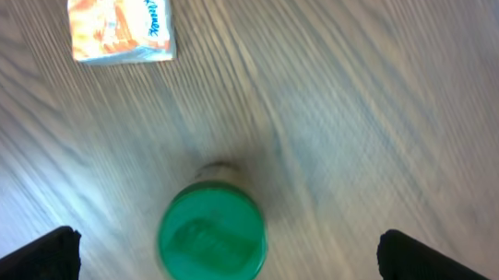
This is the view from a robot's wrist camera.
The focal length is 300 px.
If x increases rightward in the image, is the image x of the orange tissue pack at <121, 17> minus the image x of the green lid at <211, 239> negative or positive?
negative

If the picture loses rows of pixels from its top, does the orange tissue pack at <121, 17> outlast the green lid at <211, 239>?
no

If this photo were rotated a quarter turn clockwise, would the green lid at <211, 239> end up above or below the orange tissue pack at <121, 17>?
below

